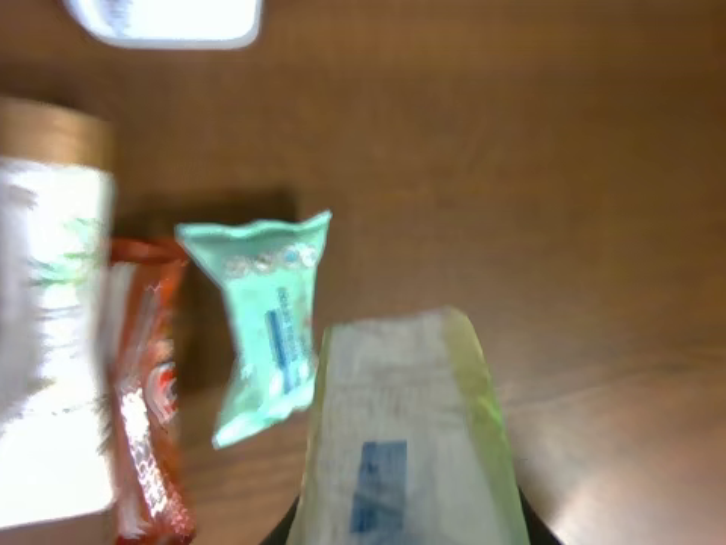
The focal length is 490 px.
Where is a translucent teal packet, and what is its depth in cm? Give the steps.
Position in the image: (257, 256)
Edge pixels: (253, 223), (270, 426)
Size in the image = sqrt((270 - 253)**2 + (426 - 223)**2) = 204 px
Real size ~ 11.8 cm
Depth = focal length * real size / size in the image = 490 * 11.8 / 204 = 28.3 cm
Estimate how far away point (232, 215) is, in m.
0.310
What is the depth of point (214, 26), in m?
0.281
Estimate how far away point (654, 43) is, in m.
0.442
